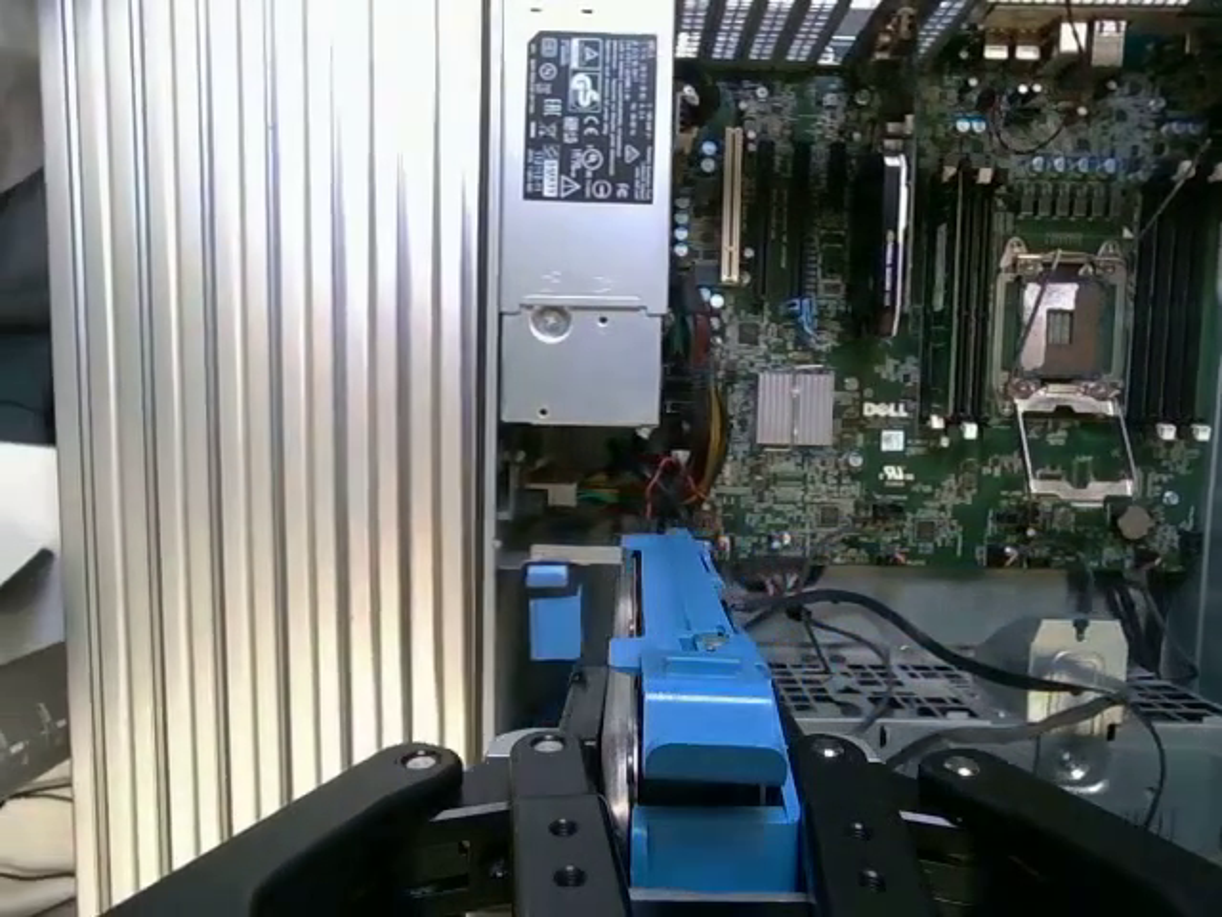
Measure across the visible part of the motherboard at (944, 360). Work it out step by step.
Real size ≈ 29.9 cm
Opposite edges: (942, 565), (947, 55)
Apparent size = √((947 - 942)² + (565 - 55)²) = 510 px
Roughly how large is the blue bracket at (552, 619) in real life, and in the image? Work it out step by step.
Real size ≈ 4.2 cm
Opposite edges: (552, 562), (552, 660)
Apparent size = 660 - 562 = 98 px
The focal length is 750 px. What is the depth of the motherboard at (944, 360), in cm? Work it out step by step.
Distance = focal length · real size / apparent size = 750 · 29.9 / 510 = 44.0 cm
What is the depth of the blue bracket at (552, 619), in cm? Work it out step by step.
Distance = focal length · real size / apparent size = 750 · 4.2 / 98 = 32.1 cm
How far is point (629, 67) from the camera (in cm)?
28.8
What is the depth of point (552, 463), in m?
0.38
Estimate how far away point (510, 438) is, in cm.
32.7
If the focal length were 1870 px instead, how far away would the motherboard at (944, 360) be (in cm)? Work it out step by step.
Distance = focal length · real size / apparent size = 1870 · 29.9 / 510 = 109.6 cm
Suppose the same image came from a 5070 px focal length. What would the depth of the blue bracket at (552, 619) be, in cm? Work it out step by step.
Distance = focal length · real size / apparent size = 5070 · 4.2 / 98 = 217.3 cm
